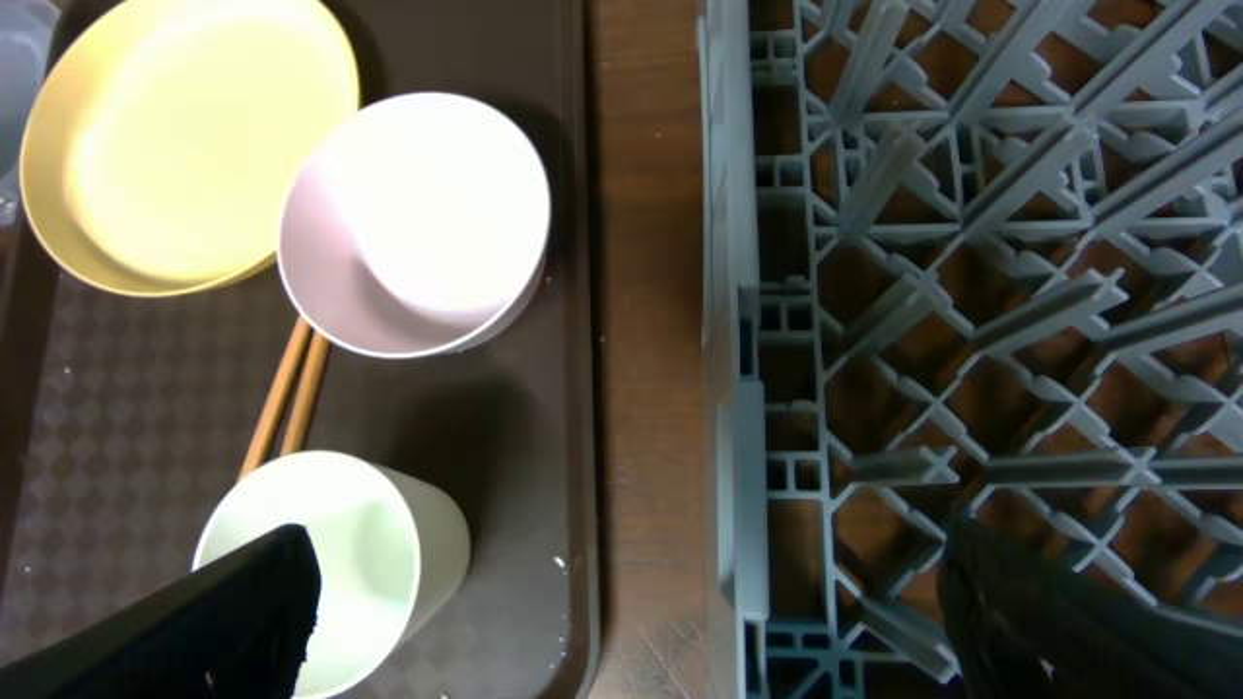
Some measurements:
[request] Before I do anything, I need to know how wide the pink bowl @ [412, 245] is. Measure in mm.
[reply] approx. 114 mm
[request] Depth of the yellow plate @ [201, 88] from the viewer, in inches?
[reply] approx. 13 in
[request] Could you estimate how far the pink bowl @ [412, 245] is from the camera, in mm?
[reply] approx. 302 mm
